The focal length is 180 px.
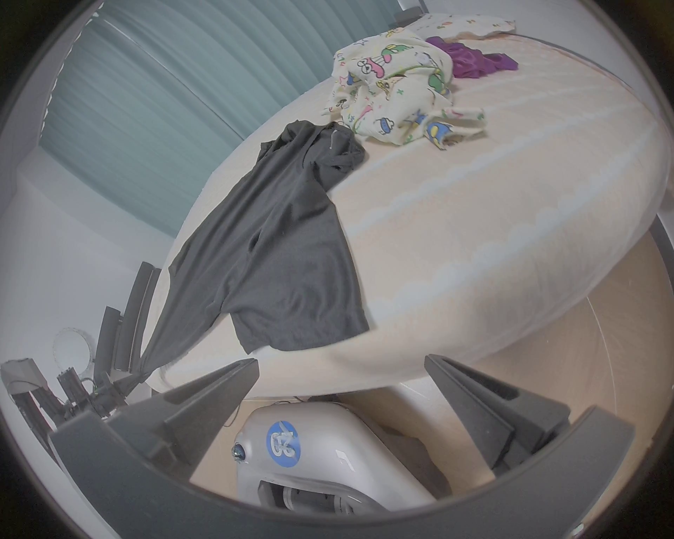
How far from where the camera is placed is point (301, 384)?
14.6 cm

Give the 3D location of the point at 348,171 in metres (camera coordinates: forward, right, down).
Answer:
(0.201, 0.014, -0.119)

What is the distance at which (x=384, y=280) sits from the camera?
12.4cm

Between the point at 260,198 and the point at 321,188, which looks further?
the point at 260,198

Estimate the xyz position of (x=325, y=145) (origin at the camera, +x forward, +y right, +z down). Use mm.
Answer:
(257, -18, -201)

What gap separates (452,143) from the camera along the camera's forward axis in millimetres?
139

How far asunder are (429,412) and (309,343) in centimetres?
46.8

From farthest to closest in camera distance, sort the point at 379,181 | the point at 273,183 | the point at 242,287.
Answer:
the point at 273,183 > the point at 242,287 > the point at 379,181

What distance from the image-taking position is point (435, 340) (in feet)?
0.346

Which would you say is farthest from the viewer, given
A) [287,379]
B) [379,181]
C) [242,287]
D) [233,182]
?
[233,182]

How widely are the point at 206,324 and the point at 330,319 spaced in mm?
201

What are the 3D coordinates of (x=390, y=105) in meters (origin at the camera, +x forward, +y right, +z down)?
(0.151, 0.059, -0.179)

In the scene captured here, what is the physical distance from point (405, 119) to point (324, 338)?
0.229 metres

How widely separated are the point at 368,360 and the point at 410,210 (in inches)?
4.72

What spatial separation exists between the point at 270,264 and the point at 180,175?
2109mm

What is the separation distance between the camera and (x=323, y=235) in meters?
0.164

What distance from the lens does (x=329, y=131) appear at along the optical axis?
272mm

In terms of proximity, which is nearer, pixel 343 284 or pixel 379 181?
pixel 343 284

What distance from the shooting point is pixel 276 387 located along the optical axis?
0.532 feet

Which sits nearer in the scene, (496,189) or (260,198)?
(496,189)

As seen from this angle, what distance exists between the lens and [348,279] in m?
0.132

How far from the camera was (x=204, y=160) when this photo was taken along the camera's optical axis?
130.8cm

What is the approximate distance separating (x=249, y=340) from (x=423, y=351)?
0.155m
